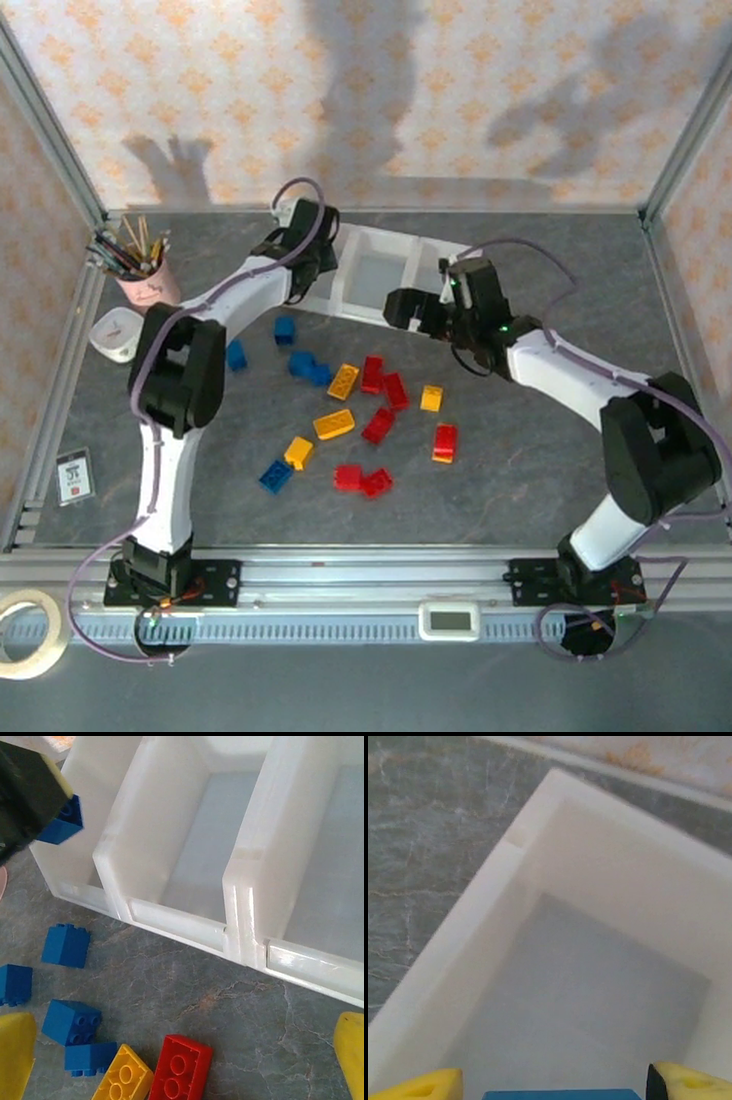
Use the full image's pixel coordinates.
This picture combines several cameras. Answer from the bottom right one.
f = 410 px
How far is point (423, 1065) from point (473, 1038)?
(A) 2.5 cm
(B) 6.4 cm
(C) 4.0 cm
C
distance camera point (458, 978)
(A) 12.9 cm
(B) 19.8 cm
A
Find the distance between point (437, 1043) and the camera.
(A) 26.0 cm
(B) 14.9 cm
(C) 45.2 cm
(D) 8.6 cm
B
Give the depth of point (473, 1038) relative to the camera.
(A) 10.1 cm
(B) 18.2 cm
B
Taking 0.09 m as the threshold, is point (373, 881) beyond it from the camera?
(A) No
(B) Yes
B
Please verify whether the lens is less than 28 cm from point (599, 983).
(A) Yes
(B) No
A
